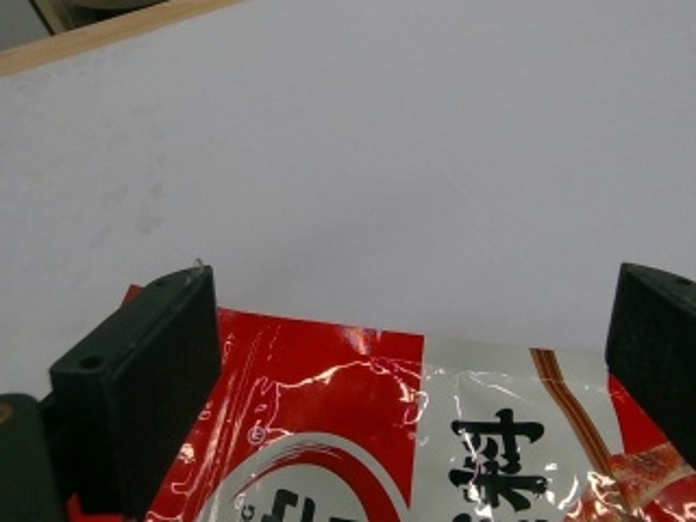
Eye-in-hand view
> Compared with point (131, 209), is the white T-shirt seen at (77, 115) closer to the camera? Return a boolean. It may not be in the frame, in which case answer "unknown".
unknown
> If you measured straight from point (114, 290) to the packet seen at (359, 433) with a ruler, what would you get? It may not be in the frame, in which case answer "unknown".
0.122 meters
